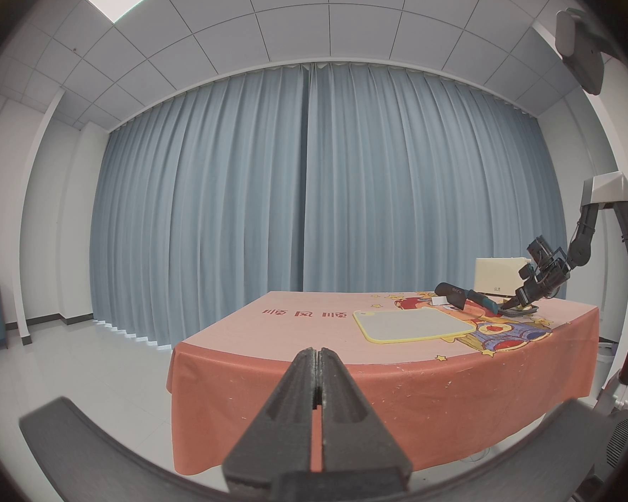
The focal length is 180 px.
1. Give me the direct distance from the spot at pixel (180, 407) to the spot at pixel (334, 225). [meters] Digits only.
1.23
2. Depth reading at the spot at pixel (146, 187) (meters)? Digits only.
1.46
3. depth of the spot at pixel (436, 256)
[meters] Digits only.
1.25
